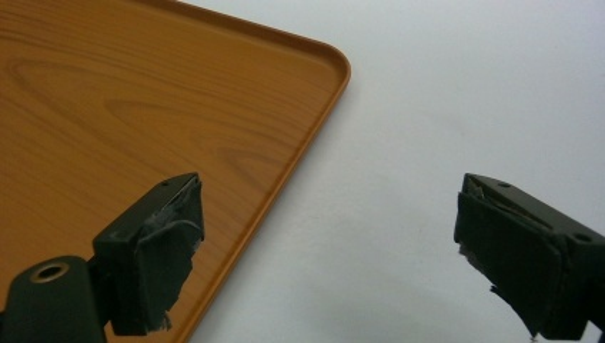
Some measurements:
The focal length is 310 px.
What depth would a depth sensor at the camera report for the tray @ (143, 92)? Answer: Maybe 231 mm.
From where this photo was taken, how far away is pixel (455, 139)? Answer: Around 212 mm.
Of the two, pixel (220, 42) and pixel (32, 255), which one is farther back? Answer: pixel (220, 42)
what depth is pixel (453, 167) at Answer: The camera is 198 mm from pixel (453, 167).
